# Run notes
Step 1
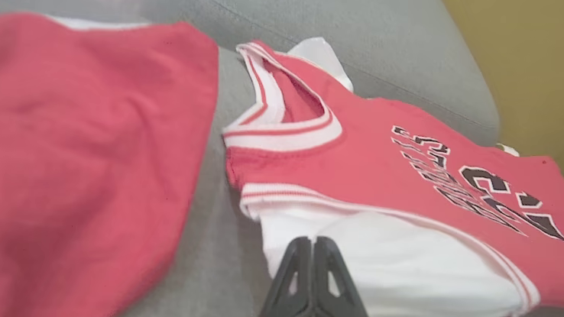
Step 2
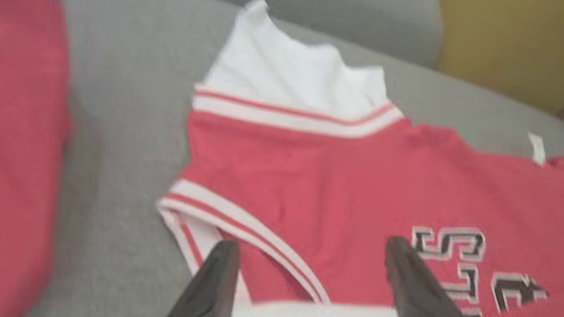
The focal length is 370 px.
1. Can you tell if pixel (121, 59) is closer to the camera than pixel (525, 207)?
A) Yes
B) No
A) Yes
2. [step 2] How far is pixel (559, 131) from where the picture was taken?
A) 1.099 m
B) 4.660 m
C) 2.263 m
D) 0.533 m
D) 0.533 m
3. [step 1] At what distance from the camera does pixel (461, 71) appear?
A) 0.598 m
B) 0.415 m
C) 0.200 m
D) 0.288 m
A) 0.598 m
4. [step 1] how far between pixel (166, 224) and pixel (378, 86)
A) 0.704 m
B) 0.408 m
B) 0.408 m
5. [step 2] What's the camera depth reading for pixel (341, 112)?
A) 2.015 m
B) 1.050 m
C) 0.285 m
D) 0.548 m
C) 0.285 m
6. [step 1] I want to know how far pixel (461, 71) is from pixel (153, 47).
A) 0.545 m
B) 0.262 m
A) 0.545 m
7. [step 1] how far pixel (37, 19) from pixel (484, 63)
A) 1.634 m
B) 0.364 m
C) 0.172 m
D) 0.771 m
D) 0.771 m
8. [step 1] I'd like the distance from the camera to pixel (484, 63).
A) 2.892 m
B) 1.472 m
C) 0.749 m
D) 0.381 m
C) 0.749 m
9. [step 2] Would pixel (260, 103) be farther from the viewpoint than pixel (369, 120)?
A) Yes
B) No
B) No
